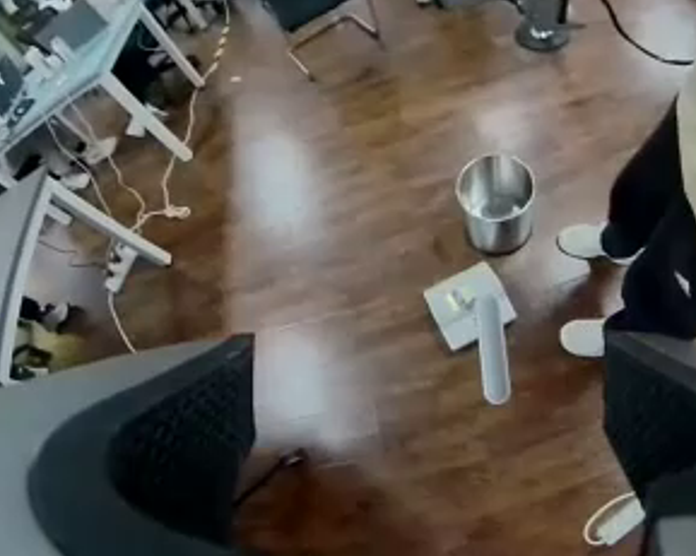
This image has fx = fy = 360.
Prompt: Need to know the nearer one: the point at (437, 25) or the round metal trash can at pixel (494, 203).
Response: The nearer one is the round metal trash can at pixel (494, 203).

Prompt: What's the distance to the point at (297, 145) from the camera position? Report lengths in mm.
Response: I'd say 1737 millimetres.

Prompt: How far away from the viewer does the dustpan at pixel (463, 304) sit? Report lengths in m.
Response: The depth is 1.180 metres.

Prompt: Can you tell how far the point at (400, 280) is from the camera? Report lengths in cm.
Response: That's 132.8 centimetres.

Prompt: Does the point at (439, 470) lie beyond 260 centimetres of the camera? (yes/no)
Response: No

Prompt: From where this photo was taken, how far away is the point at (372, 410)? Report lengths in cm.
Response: Approximately 123.7 centimetres.

